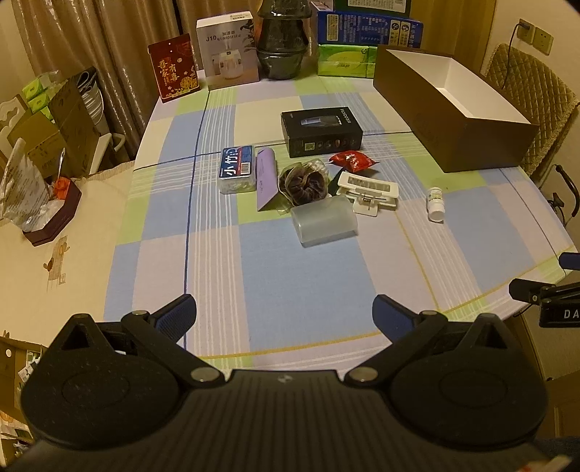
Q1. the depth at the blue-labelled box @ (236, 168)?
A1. 39.0 cm

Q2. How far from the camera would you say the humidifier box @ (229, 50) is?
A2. 53.5 cm

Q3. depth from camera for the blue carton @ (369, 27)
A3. 50.9 cm

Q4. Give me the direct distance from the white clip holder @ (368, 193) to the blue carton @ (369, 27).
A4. 49.3 cm

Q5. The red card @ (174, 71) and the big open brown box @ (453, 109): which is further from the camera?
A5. the red card

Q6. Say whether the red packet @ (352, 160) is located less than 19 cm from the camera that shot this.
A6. no

